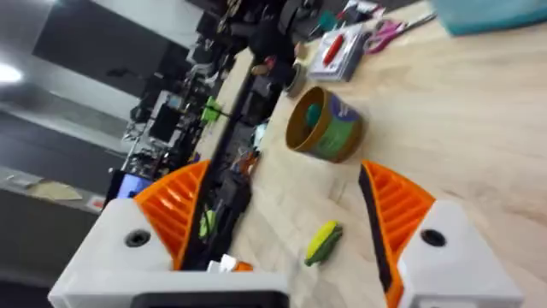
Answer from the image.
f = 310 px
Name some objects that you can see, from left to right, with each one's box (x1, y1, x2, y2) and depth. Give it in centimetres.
computer monitor: [104, 170, 153, 206], 157.3 cm
yellow and green toy corn: [304, 221, 343, 266], 53.7 cm
teal object: [306, 104, 321, 128], 66.2 cm
teal object: [318, 11, 338, 32], 162.1 cm
red marker: [323, 34, 344, 66], 76.6 cm
pink scissors: [367, 13, 436, 54], 66.0 cm

